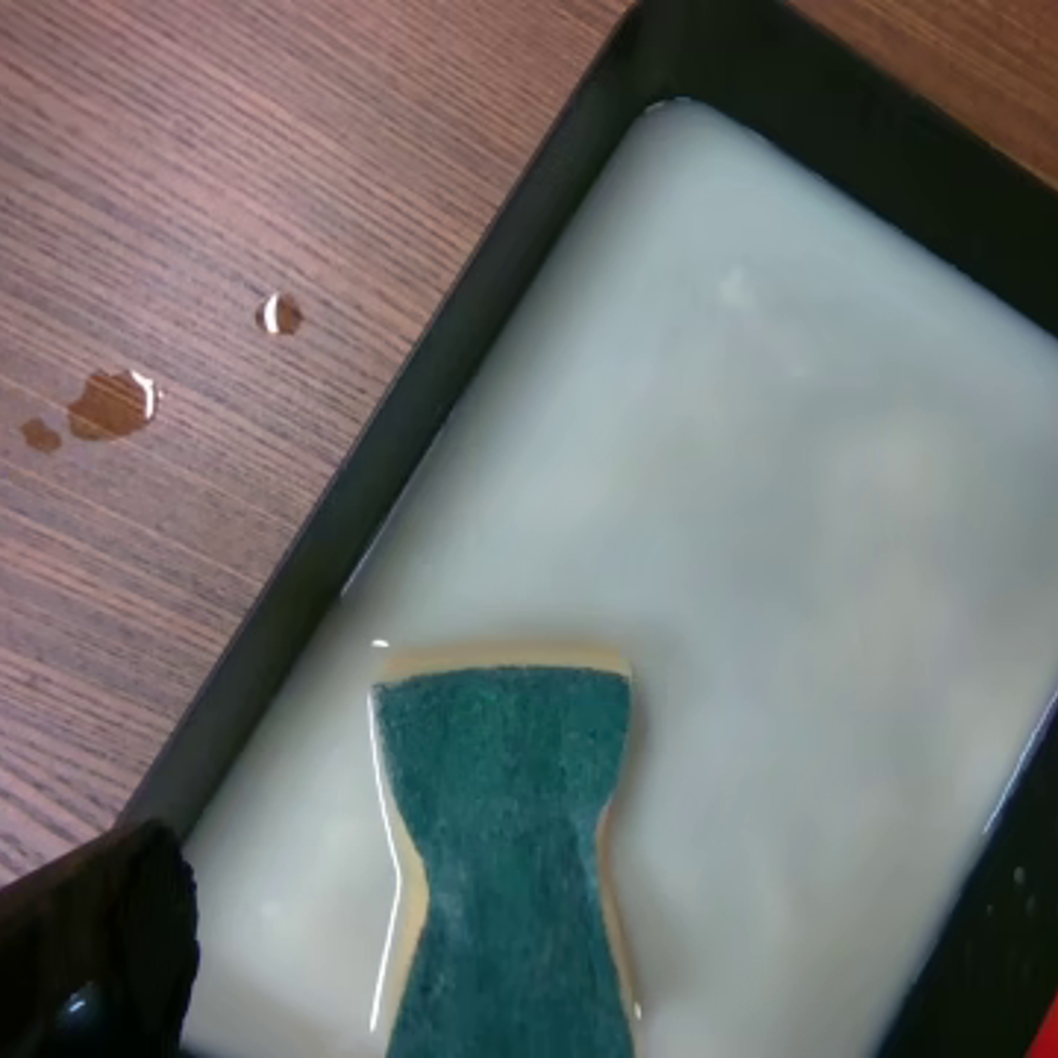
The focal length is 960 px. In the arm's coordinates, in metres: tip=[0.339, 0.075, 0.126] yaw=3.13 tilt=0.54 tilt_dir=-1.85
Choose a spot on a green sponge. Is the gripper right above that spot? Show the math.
Green sponge: pixel (501, 721)
Spot straight below the gripper: (582, 725)
Error right in the image ≈ -0.017 m
Error up in the image ≈ 0.002 m
Image right, in the arm's axes = (cos(yaw), sin(yaw)) = (cos(3.13), sin(3.13)) = (-1.000, 0.012)
Image up, in the arm's axes = (-sin(yaw), cos(yaw)) = (-0.012, -1.000)
Move = error right · image right + error up · image up = -0.017 · (-1.000, 0.012) + 0.002 · (-0.012, -1.000) = (0.017, -0.002) m
Goal = tip + move = (0.339, 0.075) + (0.017, -0.002) = (0.356, 0.073) m
Length of the move = √(0.017² + (-0.002)²) = 0.017 m
Lined up (within 0.02 m)? 0.017 < 0.02, so yes
